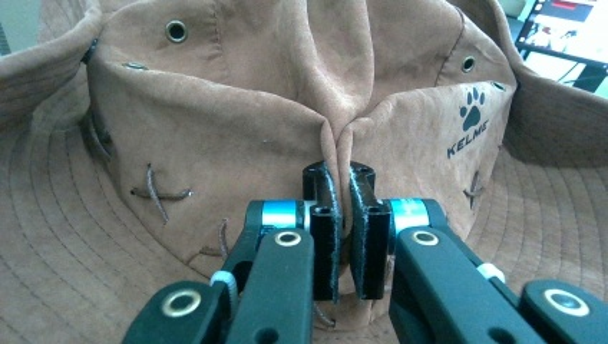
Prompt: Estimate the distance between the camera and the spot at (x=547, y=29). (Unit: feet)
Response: ~4.0 ft

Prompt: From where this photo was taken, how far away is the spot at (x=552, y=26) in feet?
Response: ~4.0 ft

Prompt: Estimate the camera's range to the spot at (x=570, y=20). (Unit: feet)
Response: ~3.9 ft

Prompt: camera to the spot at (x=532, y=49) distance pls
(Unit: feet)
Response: ~4.2 ft

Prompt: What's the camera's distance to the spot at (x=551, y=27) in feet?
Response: ~4.0 ft

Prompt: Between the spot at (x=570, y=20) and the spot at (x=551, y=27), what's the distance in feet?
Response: ~0.2 ft

